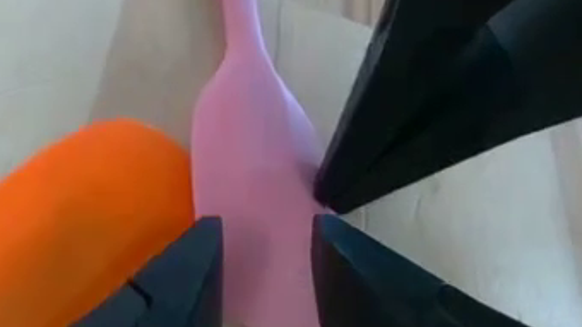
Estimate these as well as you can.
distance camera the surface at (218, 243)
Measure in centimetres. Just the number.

9.1

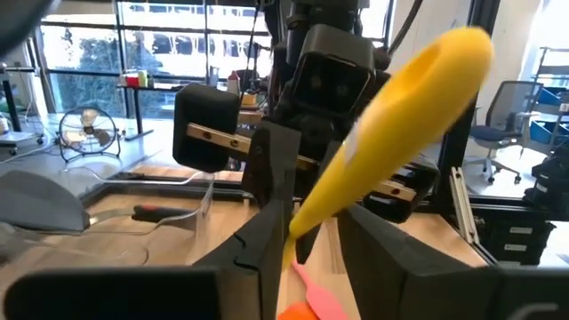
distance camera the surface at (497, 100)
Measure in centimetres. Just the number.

334.6

